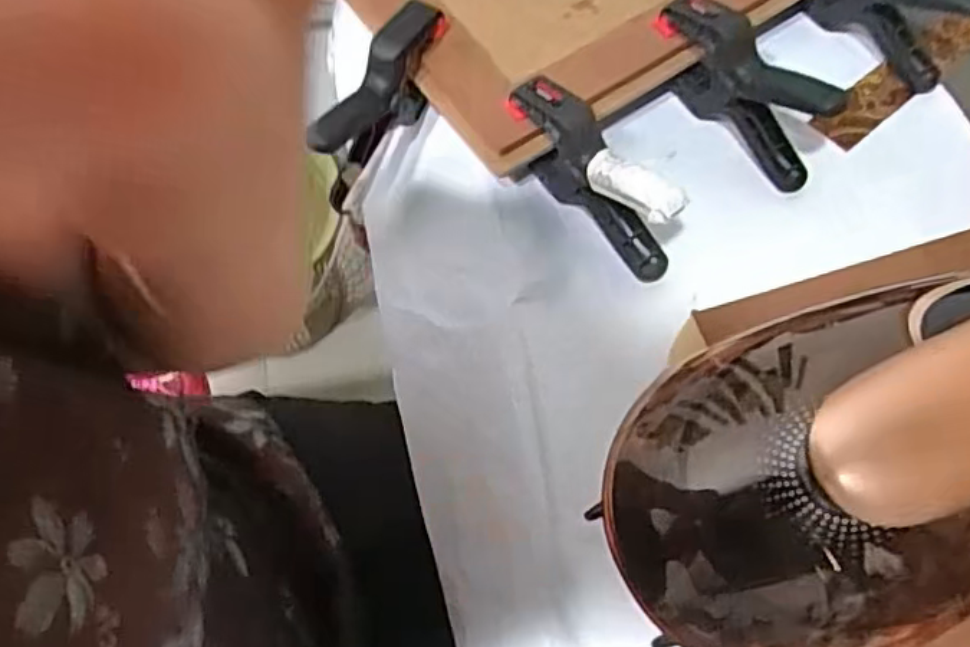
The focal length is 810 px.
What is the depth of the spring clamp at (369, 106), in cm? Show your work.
Endpoints: (444, 24), (329, 192)
Real size ≈ 10.8 cm
Apparent size = √((444 - 329)² + (192 - 24)²) = 204 px
Depth = focal length × real size / apparent size = 810 × 10.8 / 204 = 42.9 cm
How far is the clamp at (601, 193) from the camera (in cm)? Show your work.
Endpoints: (522, 84), (655, 282)
Real size ≈ 11.6 cm
Apparent size = √((655 - 522)² + (282 - 84)²) = 239 px
Depth = focal length × real size / apparent size = 810 × 11.6 / 239 = 39.3 cm
